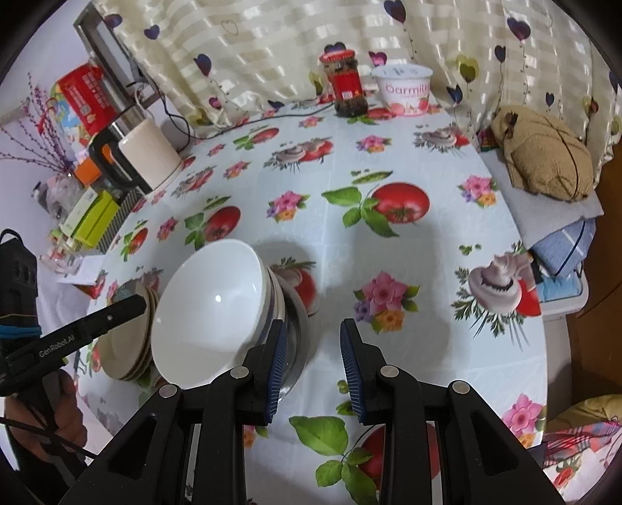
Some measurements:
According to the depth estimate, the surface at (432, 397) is 6.6cm from the camera.
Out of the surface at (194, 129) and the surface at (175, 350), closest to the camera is the surface at (175, 350).
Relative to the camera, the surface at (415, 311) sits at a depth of 18.6cm.
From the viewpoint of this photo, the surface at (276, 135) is 43.4cm away.
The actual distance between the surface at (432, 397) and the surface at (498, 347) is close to 13.8cm.
